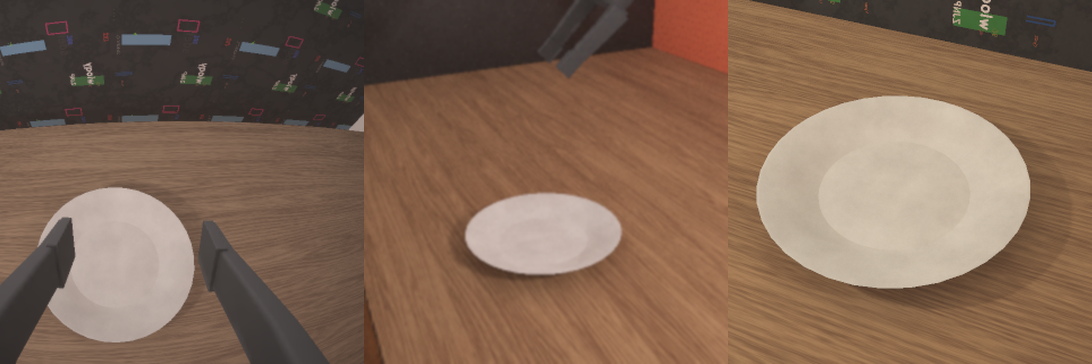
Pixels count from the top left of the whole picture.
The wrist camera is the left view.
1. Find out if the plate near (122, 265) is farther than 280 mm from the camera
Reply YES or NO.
YES
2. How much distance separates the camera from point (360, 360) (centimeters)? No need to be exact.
39 cm
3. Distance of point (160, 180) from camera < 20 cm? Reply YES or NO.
NO
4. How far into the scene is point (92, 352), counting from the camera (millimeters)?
326 mm
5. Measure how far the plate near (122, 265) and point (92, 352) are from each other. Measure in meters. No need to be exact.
0.15 m
